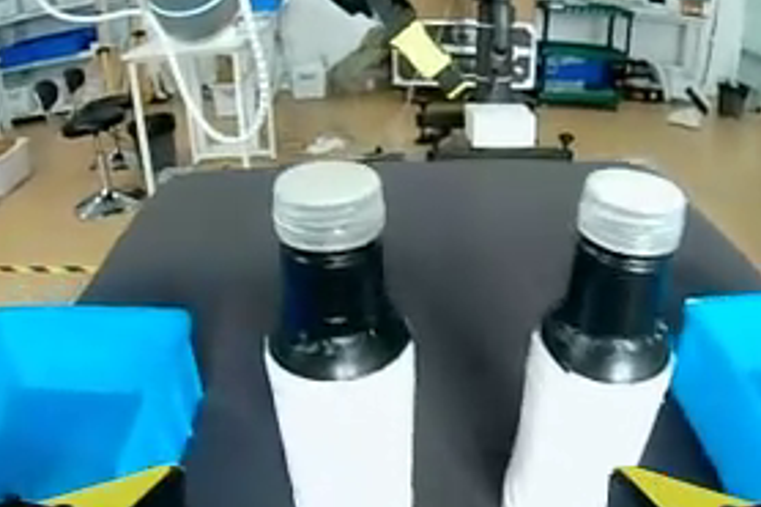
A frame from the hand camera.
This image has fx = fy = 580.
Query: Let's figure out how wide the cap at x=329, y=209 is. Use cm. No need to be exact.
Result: 4
